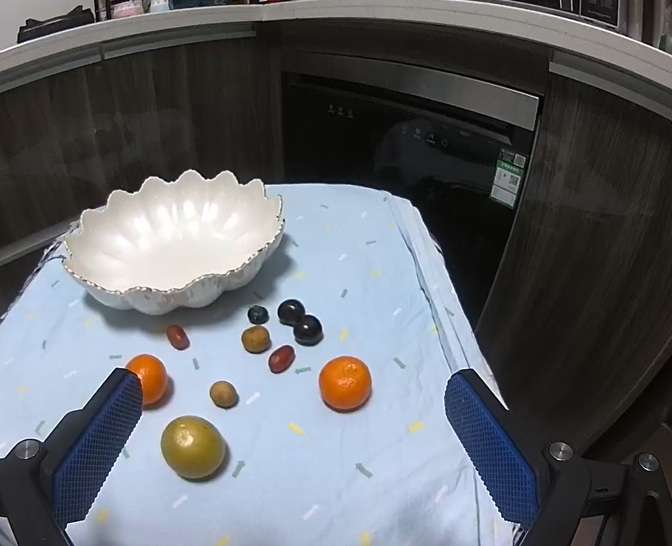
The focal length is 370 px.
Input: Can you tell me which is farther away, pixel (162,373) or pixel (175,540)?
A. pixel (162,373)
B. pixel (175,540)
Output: A. pixel (162,373)
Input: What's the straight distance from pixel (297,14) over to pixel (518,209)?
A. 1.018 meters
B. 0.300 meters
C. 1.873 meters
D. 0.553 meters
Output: D. 0.553 meters
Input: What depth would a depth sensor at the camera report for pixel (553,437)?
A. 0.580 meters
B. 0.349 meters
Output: A. 0.580 meters
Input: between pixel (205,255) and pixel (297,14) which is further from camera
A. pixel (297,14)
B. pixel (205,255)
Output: A. pixel (297,14)
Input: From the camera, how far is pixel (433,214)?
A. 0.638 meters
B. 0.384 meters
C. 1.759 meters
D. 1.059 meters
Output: A. 0.638 meters
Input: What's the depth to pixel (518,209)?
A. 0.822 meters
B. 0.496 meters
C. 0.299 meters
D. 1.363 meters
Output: B. 0.496 meters
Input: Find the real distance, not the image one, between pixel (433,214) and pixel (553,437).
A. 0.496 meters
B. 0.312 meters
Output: A. 0.496 meters
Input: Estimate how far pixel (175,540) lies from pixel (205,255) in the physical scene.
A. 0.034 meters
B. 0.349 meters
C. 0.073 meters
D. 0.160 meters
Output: B. 0.349 meters
